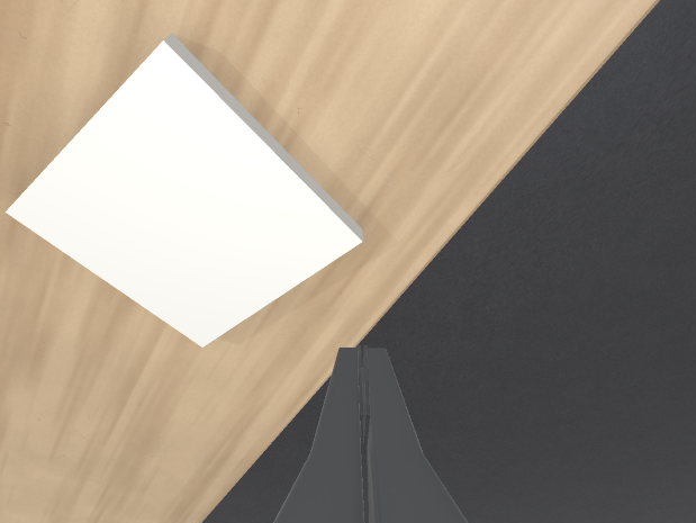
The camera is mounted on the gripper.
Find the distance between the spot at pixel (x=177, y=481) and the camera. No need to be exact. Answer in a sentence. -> The camera sees the spot at pixel (x=177, y=481) at a depth of 26 centimetres.
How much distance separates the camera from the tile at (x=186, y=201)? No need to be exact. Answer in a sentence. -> The range from the camera to the tile at (x=186, y=201) is 15 centimetres.
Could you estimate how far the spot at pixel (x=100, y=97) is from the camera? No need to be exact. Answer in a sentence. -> The camera is separated from the spot at pixel (x=100, y=97) by 14 centimetres.
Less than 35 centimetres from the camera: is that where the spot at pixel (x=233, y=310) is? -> Yes
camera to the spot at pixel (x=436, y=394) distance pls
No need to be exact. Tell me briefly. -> The depth of the spot at pixel (x=436, y=394) is 136 centimetres.
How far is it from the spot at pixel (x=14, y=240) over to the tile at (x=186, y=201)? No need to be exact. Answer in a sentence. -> The vector from the spot at pixel (x=14, y=240) to the tile at (x=186, y=201) has a length of 7 centimetres.
